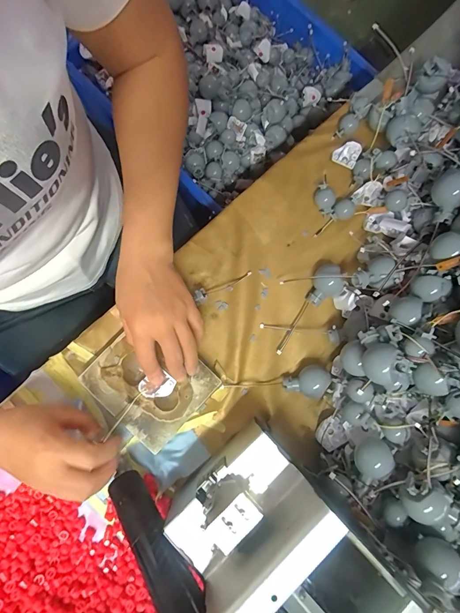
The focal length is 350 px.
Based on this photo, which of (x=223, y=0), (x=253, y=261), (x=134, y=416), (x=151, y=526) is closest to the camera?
(x=151, y=526)

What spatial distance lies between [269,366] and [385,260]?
0.173 m

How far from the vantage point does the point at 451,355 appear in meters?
0.316

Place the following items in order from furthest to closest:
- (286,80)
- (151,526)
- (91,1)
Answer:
(286,80), (151,526), (91,1)

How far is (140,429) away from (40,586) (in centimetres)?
17.9

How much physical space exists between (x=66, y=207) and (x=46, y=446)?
21.8 cm

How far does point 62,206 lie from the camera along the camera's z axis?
32.9 centimetres

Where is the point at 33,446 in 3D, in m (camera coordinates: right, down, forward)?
(-0.167, 0.120, 0.297)

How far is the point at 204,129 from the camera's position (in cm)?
63.0

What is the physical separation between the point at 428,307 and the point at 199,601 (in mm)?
327

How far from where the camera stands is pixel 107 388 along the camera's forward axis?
36.8 centimetres

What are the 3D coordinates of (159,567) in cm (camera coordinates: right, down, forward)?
(-6.0, 22.1, 29.5)

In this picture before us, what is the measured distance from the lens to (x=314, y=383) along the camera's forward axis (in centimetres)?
38.2

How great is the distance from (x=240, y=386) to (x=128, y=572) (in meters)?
0.219

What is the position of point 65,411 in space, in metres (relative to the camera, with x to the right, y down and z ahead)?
(-0.158, 0.101, 0.335)

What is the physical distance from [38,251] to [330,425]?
1.177ft

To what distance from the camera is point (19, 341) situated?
1.495 ft

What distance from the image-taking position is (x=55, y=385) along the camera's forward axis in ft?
1.278

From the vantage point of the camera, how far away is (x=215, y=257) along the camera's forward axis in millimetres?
423

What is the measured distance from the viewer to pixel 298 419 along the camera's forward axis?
403mm

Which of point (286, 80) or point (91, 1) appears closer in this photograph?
point (91, 1)

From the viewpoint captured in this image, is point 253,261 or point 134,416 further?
point 253,261

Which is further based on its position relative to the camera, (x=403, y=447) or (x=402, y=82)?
(x=402, y=82)
